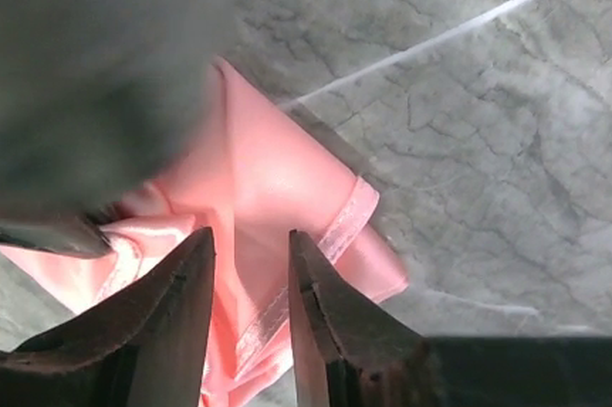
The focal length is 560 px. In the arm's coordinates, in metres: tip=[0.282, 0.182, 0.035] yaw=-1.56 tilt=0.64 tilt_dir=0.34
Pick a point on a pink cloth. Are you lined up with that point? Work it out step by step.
Pink cloth: at (254, 179)
Spot straight below the gripper: (253, 237)
Gap right in the picture ≈ 0.000 m
Gap up in the picture ≈ 0.016 m
Picture right, in the arm's axes = (cos(yaw), sin(yaw)) = (cos(-1.56), sin(-1.56)) = (0.011, -1.000)
Picture up, in the arm's axes = (-sin(yaw), cos(yaw)) = (1.000, 0.011)
Move = gap right × picture right + gap up × picture up = 0.000 × (0.011, -1.000) + 0.016 × (1.000, 0.011) = (0.016, 0.000) m
Goal = tip + move = (0.282, 0.182) + (0.016, 0.000) = (0.298, 0.182) m
Distance to move = √(0.016² + 0.000²) = 0.016 m
Lined up (within 0.02 m)? 0.016 < 0.02, so yes
